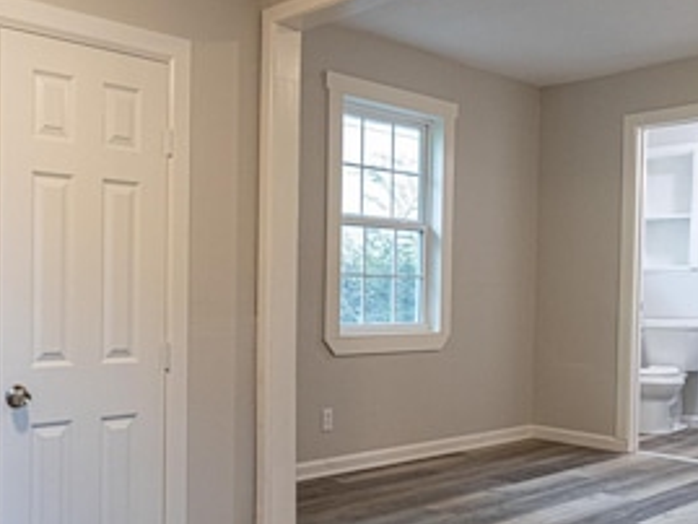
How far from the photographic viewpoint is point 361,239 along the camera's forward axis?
4.58 meters

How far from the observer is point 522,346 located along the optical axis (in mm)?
5533

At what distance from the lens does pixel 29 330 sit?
234cm

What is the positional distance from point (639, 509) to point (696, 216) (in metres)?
3.54

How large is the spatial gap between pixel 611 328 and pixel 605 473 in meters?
1.04

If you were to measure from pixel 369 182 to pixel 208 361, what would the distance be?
2.05 meters

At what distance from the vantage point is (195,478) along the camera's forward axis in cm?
278

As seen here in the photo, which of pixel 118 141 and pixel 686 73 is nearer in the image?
pixel 118 141

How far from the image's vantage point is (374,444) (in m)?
4.49

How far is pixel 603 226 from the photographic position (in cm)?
534

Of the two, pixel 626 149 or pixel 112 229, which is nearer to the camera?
pixel 112 229

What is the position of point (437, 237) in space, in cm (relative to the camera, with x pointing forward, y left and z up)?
(493, -51, 14)

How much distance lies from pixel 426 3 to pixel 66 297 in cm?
237

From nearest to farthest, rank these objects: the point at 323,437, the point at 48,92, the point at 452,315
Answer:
1. the point at 48,92
2. the point at 323,437
3. the point at 452,315

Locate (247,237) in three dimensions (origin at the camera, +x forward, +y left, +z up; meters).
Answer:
(2.97, 0.40, 0.09)

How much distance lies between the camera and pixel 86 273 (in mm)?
2484

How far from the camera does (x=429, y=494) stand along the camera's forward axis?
393 cm

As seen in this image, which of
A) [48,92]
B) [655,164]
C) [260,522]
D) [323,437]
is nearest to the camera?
[48,92]

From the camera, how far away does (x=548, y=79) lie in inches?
215

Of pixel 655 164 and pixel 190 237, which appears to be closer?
pixel 190 237

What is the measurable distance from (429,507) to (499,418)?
1.78 m

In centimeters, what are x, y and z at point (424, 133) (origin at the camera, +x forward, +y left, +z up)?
(496, -43, 78)

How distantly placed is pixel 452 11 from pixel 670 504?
2.63m
